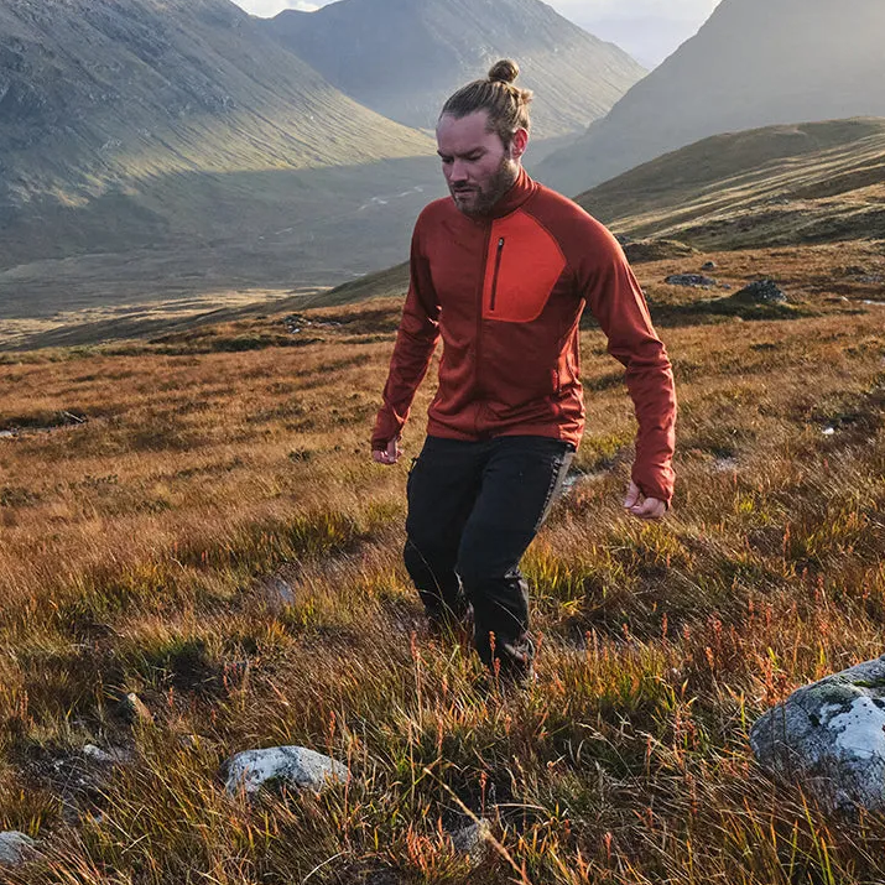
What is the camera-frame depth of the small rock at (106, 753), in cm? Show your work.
Edge pixels: (81, 752), (130, 758)
Real size parallel to the image plane ≈ 23.0 cm
Size in pixels = sqrt((130 - 81)^2 + (758 - 752)^2) = 49 px
Focal length ≈ 830 px
Depth = focal length * real size / size in pixels = 830 * 23.0 / 49 = 389.6 cm
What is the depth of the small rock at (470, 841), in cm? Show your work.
Edge pixels: (477, 819), (476, 863)
Real size parallel to the image plane ≈ 13.8 cm
Size in pixels = sqrt((477 - 476)^2 + (863 - 819)^2) = 44 px
Depth = focal length * real size / size in pixels = 830 * 13.8 / 44 = 260.3 cm
